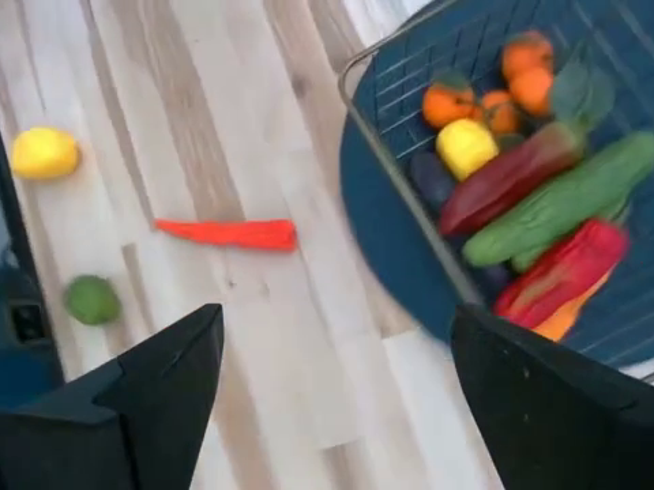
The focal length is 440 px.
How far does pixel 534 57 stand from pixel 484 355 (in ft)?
1.276

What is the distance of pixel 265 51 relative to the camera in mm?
452

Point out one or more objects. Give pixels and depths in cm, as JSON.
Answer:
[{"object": "lemon", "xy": [466, 144], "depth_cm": 37.8}]

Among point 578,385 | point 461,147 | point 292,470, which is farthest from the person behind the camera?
point 292,470

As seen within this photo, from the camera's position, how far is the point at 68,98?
46.4 cm

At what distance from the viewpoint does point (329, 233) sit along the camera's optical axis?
433mm

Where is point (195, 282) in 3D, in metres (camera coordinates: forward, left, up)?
(0.439, 0.133, -0.038)

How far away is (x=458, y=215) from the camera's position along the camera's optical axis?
1.195ft

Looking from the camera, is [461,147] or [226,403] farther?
[226,403]

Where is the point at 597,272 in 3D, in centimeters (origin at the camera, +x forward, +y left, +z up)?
(34.2, -20.1, -2.1)

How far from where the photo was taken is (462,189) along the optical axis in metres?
0.365

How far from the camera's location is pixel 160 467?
0.222ft

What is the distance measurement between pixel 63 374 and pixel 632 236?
0.569 meters

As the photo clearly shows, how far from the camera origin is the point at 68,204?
1.494 feet

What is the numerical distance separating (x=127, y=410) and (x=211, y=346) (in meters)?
0.035

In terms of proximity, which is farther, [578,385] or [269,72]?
[269,72]

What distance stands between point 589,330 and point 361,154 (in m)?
0.260

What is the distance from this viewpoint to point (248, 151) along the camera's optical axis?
446 mm
